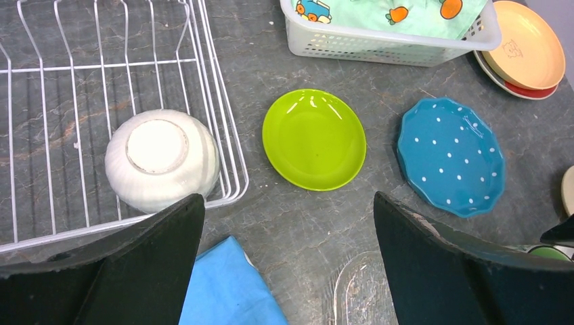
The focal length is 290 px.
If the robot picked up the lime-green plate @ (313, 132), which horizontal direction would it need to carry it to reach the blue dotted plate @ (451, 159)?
right
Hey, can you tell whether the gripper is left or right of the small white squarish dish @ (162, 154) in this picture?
right
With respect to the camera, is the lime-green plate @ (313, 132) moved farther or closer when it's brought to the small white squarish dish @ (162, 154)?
closer
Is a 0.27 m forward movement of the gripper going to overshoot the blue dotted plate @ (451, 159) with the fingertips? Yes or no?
Yes
